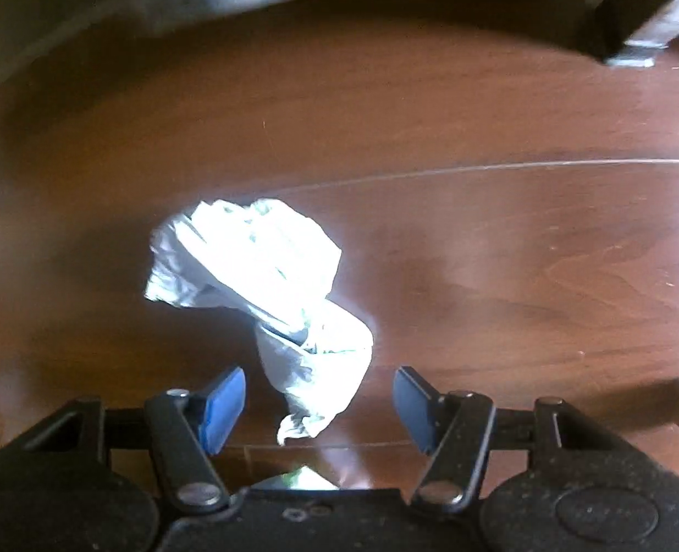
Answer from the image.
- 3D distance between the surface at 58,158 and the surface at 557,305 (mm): 338
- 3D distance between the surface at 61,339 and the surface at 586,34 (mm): 405
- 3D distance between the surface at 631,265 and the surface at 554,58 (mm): 124
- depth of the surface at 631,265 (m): 0.19
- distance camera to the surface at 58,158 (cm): 24
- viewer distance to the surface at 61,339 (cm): 25
